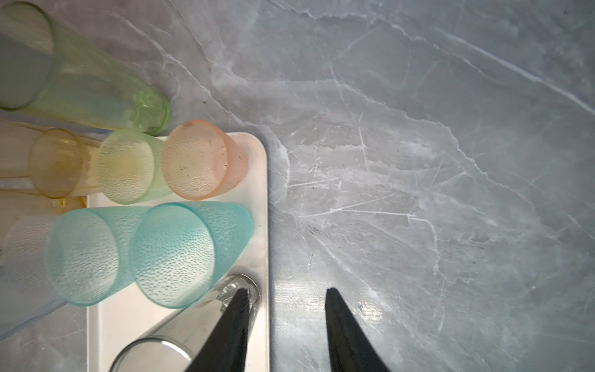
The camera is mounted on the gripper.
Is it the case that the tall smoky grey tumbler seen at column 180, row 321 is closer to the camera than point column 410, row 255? Yes.
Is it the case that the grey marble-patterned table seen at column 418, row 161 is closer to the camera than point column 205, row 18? Yes.
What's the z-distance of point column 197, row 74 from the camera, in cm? Approximately 29.6 cm.
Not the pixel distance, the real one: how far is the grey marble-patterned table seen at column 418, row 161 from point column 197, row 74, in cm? Approximately 31.1 cm.
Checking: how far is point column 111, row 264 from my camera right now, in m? Approximately 0.177 m.
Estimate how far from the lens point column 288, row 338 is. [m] Approximately 0.269 m.
